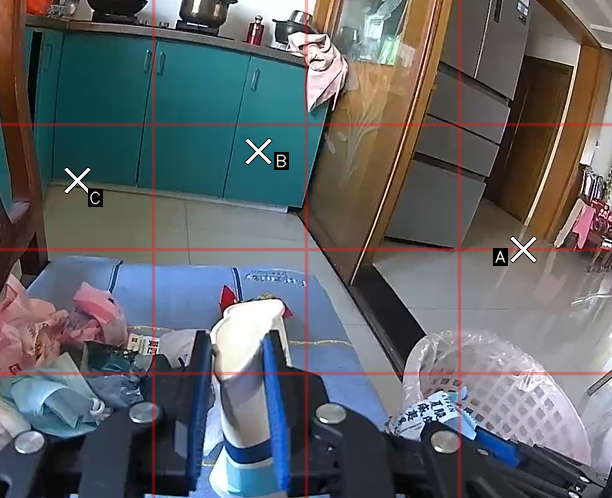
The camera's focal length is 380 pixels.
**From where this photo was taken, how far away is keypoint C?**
About 1.48 m

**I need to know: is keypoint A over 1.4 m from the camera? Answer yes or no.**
Yes

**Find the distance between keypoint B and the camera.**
About 1.72 m

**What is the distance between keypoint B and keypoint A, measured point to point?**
About 2.56 m

